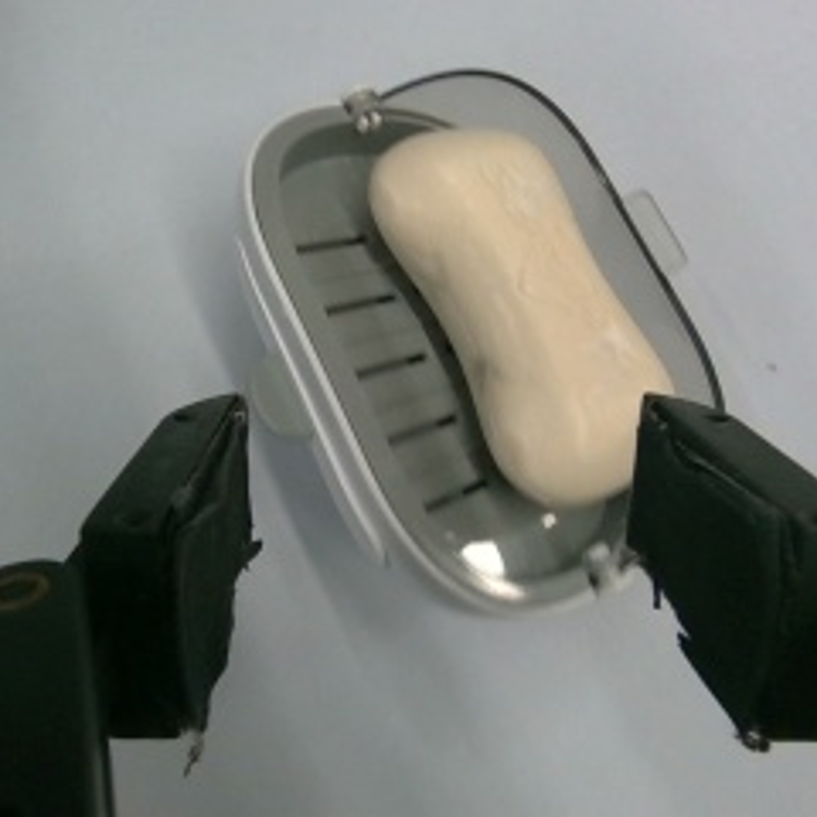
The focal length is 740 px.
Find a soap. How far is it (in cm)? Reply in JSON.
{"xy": [474, 216], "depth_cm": 16.1}
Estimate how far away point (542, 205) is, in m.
0.16
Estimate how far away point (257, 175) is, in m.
0.17
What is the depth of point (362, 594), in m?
0.20
